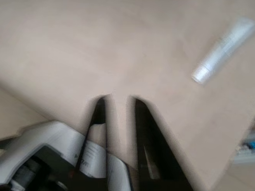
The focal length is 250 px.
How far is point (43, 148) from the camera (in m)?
0.81
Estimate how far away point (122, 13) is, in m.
0.26
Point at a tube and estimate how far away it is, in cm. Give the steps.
Pixel: (224, 49)
Edge pixels: (196, 81), (251, 19)
Size in the image = sqrt((251 - 196)^2 + (81 - 19)^2) = 83 px
Actual size ≈ 7.6 cm
Distance = focal length * actual size / size in the image = 250 * 7.6 / 83 = 22.9 cm
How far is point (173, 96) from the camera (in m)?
0.24
